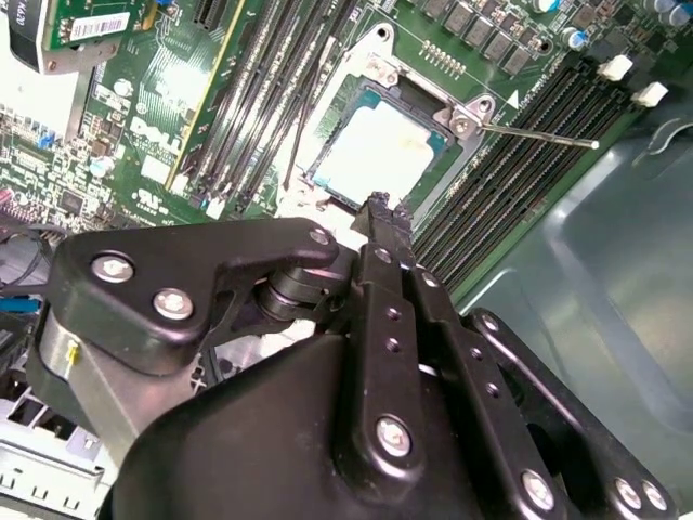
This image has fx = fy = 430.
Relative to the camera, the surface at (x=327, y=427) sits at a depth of 0.067 meters.
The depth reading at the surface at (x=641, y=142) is 0.192 meters.
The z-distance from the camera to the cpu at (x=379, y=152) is 0.204 meters.
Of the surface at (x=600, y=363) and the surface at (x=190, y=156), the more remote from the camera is the surface at (x=190, y=156).
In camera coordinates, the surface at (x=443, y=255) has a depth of 0.239 meters.
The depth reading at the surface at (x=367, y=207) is 0.154 meters.
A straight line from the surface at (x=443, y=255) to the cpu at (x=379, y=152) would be 0.071 meters long.
